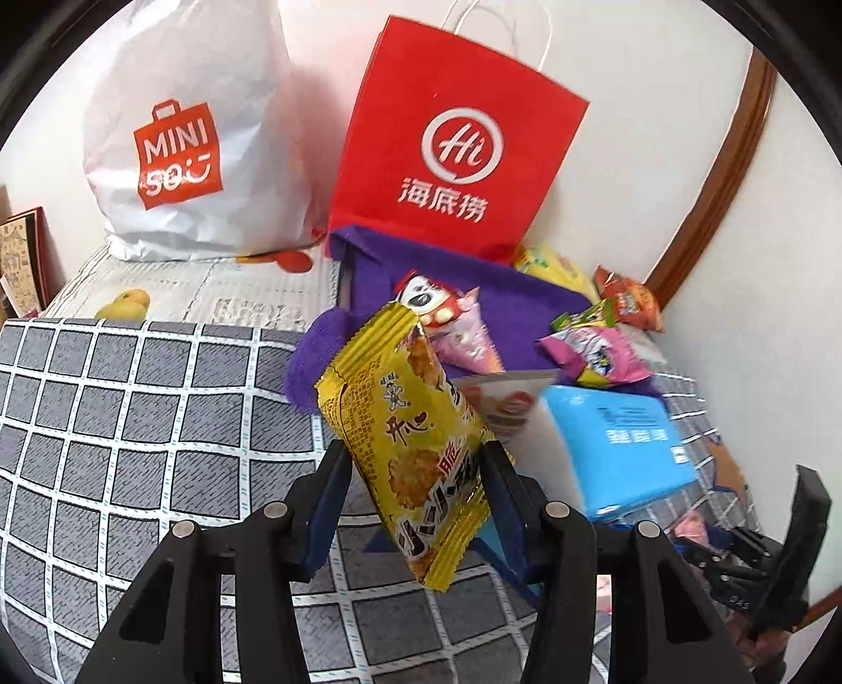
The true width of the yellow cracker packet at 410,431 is 1.6in.
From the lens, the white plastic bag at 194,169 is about 7.5in away.
